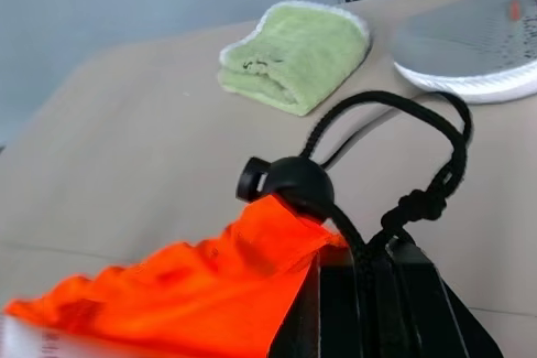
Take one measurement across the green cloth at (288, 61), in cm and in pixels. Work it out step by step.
Physical size ≈ 13.5 cm
Edges: (249, 96), (345, 11)
Apparent size = √((345 - 249)² + (96 - 11)²) = 128 px
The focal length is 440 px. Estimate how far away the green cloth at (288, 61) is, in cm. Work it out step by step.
Depth = focal length × physical size / apparent size = 440 × 13.5 / 128 = 46.4 cm
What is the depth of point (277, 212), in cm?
10.7
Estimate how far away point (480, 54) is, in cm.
34.0
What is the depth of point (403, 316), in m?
0.07
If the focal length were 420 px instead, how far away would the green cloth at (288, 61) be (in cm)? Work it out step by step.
Depth = focal length × physical size / apparent size = 420 × 13.5 / 128 = 44.3 cm
